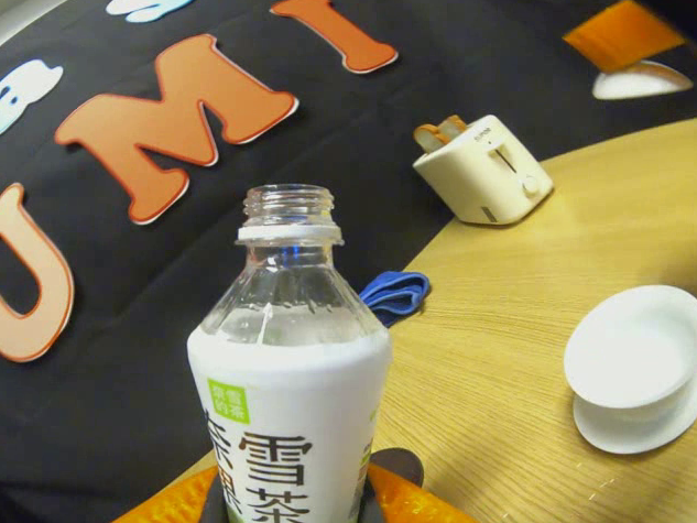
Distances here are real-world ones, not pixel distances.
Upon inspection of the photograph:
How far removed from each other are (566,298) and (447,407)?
158 mm

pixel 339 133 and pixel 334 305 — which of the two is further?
pixel 339 133

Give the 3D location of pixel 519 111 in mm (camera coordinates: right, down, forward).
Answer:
(344, -344, 577)

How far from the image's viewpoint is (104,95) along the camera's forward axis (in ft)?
1.493

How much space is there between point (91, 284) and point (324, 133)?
1.624ft

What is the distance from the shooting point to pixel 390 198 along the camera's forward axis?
0.656 m

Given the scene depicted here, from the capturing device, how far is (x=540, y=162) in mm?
617

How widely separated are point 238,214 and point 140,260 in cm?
17.7

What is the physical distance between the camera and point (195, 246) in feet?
1.680

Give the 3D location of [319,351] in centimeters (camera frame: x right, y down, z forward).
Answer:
(-0.6, 2.4, 7.9)

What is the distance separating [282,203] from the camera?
0.095 metres

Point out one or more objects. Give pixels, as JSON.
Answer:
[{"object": "white saucer", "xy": [643, 420]}]

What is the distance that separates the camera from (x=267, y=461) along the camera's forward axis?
78mm

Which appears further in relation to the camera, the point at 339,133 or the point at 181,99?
the point at 339,133

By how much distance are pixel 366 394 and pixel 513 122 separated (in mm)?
695

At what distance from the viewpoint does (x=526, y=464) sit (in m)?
0.164

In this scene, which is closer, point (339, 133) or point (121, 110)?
point (121, 110)

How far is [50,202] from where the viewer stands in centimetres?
43.2
